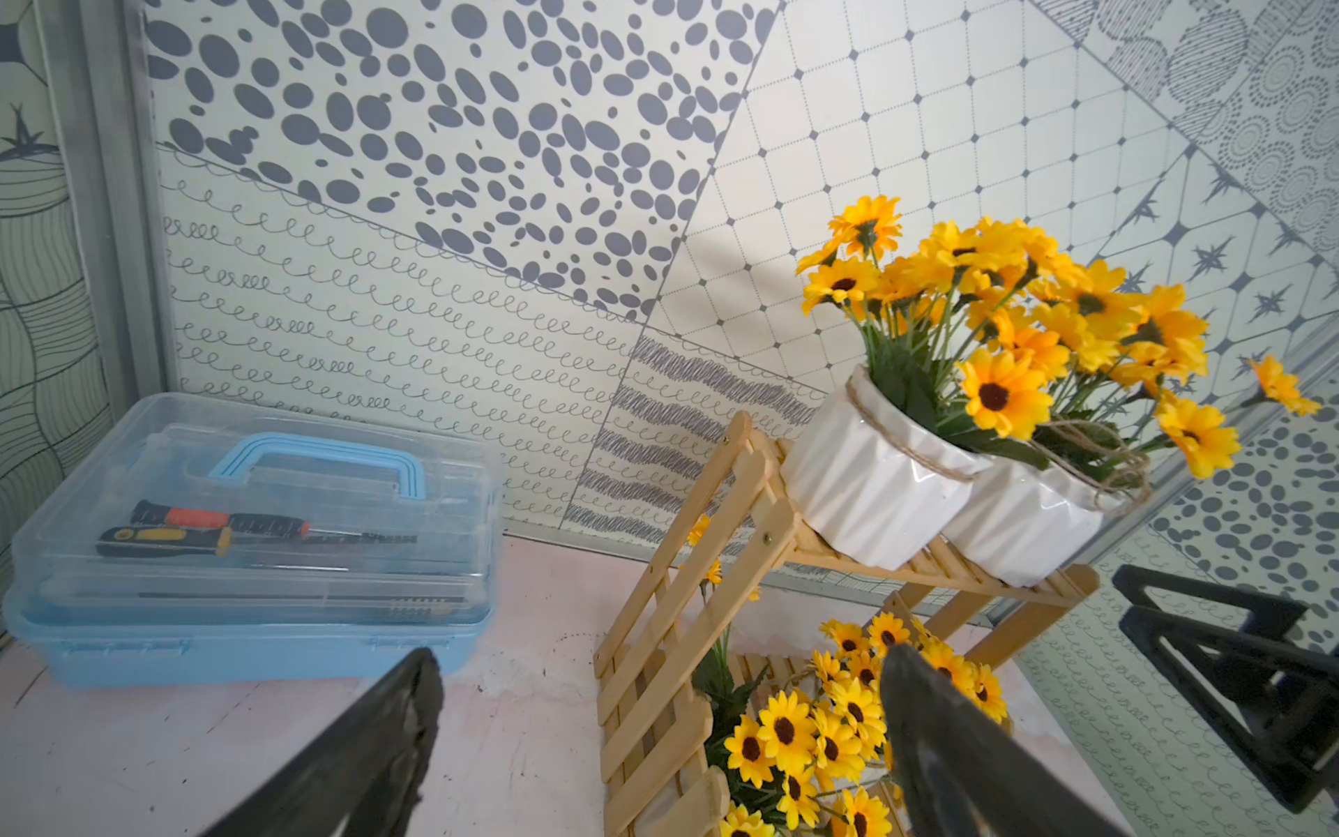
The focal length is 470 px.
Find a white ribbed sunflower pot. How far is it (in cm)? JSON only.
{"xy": [876, 478], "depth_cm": 24.3}
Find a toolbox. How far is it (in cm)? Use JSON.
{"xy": [248, 542], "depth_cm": 32.1}
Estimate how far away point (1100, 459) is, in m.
0.27
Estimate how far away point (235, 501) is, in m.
0.33
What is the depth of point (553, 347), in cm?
45.6
